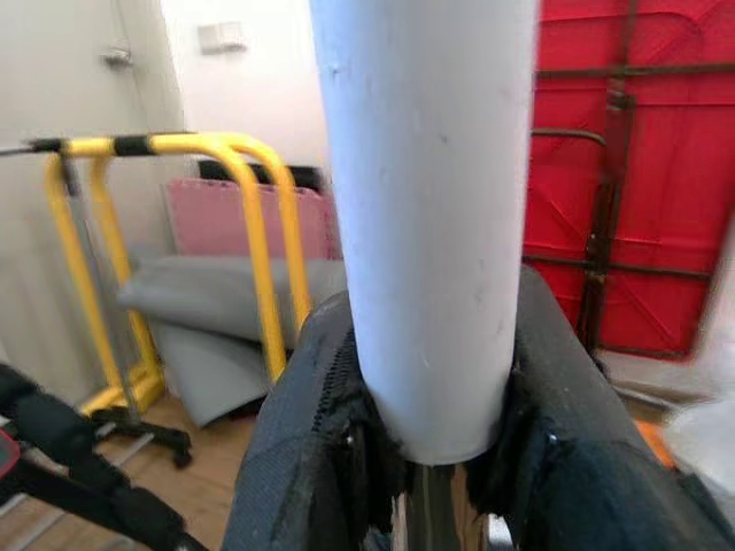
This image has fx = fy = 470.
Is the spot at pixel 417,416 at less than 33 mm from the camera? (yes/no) No
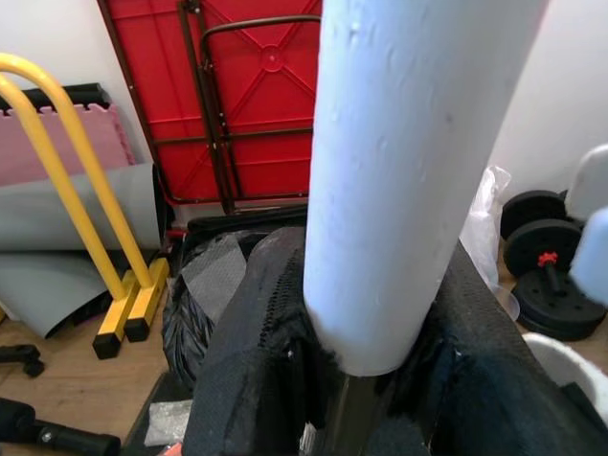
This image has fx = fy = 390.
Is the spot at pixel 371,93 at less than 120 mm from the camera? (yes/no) Yes
